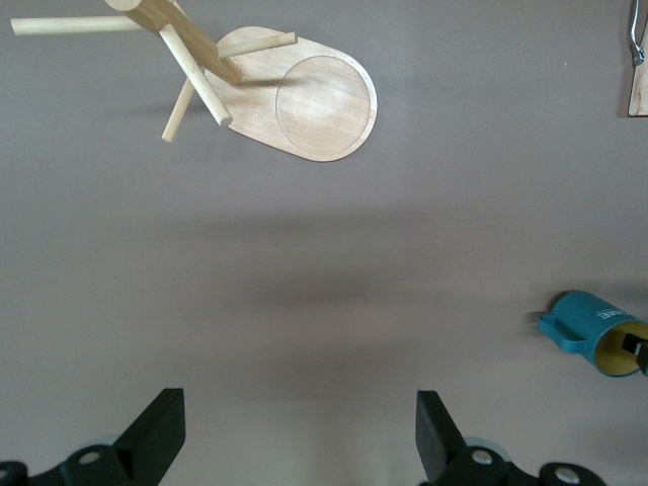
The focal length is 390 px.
How much distance separates the camera from point <351, 354>? Report lengths in m. Round it. Use a full sentence.

The range from the camera to point <351, 354> is 0.59 meters.

For this photo, is point <530, 464> or point <34, 209> closer to the camera? Use a full sentence.

Between point <530, 464> and point <34, 209>, the one that comes first in depth is point <34, 209>.

At what distance from the camera does point <391, 73> appear? Report lengths in m. Round it. Use a full sentence.

From where the picture was taken, point <391, 73> is about 0.49 meters away.

how about point <234, 337>, is it farther than 0.2 meters from the camera

yes

is point <535, 304> closer than 1 meter to the camera

yes

Is point <576, 65> less than 0.2 meters from the camera?

no

